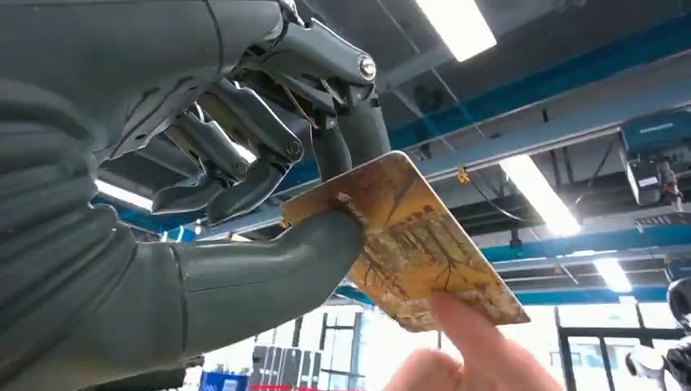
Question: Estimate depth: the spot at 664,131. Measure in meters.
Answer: roughly 1.53 metres

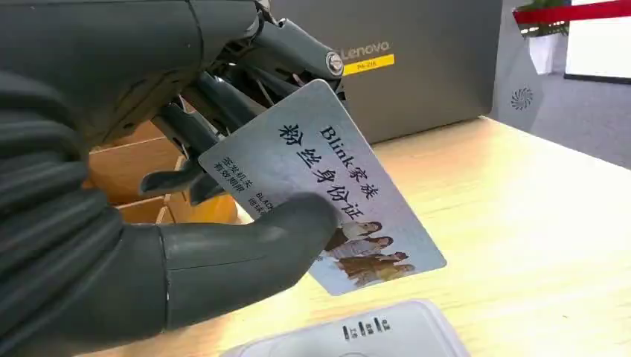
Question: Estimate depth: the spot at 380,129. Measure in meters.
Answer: roughly 0.45 metres

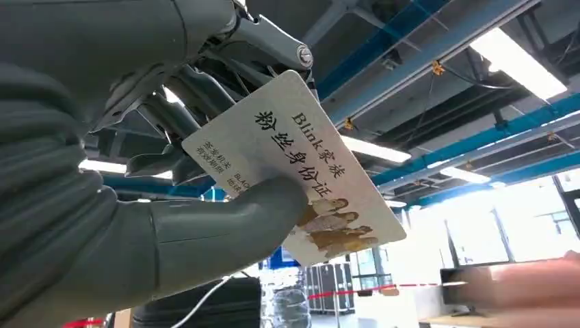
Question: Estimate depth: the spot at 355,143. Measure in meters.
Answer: roughly 3.11 metres

